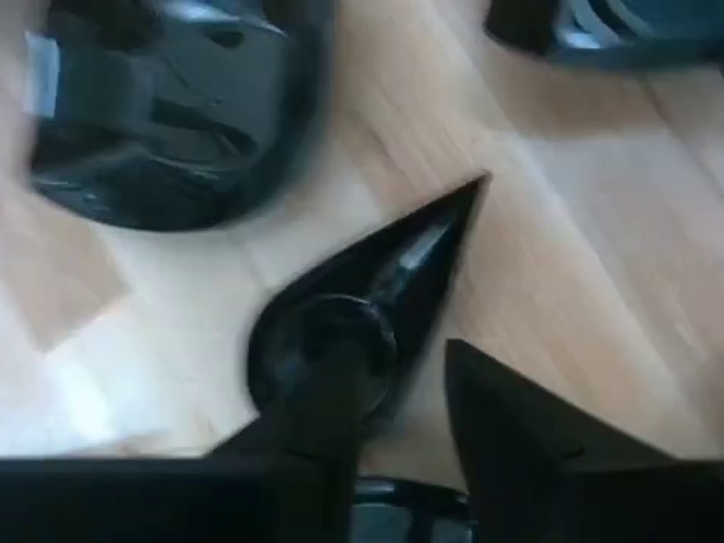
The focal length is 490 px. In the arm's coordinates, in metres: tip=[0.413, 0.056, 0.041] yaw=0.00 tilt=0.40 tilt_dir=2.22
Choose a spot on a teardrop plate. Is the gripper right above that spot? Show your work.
Teardrop plate: at (365, 303)
Going straight down, the gripper lands at: (422, 333)
Offset right in the image ~ -0.016 m
Offset up in the image ~ 0.009 m
Image right, in the arm's axes = (cos(yaw), sin(yaw)) = (cos(0.00), sin(0.00)) = (1.000, 0.000)
Image up, in the arm's axes = (-sin(yaw), cos(yaw)) = (0.000, 1.000)
Move = offset right * image right + offset up * image up = -0.016 * (1.000, 0.000) + 0.009 * (0.000, 1.000) = (-0.016, 0.009) m
New position = tip + move = (0.413, 0.056) + (-0.016, 0.009) = (0.397, 0.065) m
Distance to move = sqrt((-0.016)**2 + 0.009**2) = 0.018 m
Lined up (within 0.02 m)? 0.018 < 0.02, so yes
